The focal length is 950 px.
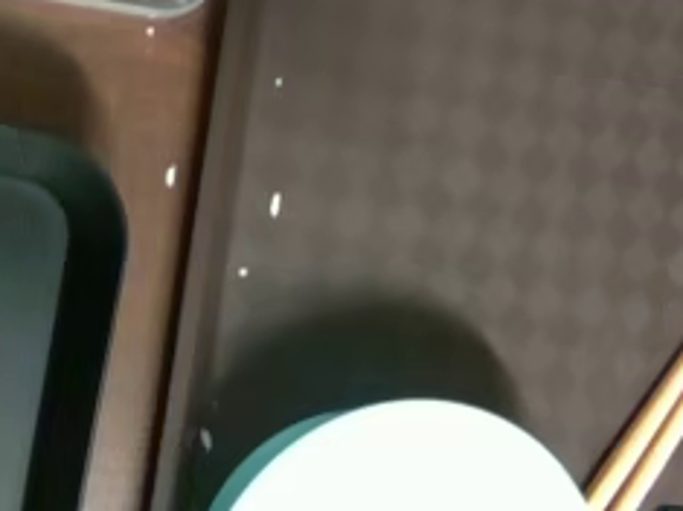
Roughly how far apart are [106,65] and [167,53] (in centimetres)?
1.9

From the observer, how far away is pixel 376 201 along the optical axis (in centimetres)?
29.8

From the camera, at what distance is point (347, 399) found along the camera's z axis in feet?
0.971

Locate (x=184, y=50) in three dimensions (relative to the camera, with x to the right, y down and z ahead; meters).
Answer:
(-0.047, -0.061, 0.275)

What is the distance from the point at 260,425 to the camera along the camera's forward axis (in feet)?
0.935

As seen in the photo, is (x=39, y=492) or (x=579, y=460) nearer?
(x=39, y=492)

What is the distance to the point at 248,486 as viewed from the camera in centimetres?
25.1

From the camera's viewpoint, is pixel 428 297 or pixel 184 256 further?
pixel 428 297

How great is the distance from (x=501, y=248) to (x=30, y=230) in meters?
0.150

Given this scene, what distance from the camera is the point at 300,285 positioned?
289 mm

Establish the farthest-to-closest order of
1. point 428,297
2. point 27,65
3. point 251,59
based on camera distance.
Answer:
point 428,297 → point 251,59 → point 27,65

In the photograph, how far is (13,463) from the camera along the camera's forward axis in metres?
0.257

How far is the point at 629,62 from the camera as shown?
1.095 ft

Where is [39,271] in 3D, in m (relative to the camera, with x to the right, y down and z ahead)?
(-0.085, 0.005, 0.258)

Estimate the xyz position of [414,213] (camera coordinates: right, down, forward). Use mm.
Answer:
(22, -13, 304)

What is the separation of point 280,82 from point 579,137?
4.18 inches

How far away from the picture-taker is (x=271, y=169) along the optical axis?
28.4cm

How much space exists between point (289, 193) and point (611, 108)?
0.119 m

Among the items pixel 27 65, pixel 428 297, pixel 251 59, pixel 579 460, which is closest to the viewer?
pixel 27 65

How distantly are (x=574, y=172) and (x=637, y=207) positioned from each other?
0.090ft

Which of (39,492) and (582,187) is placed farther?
(582,187)

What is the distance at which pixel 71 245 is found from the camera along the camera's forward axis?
10.24 inches

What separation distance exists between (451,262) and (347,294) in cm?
3.7
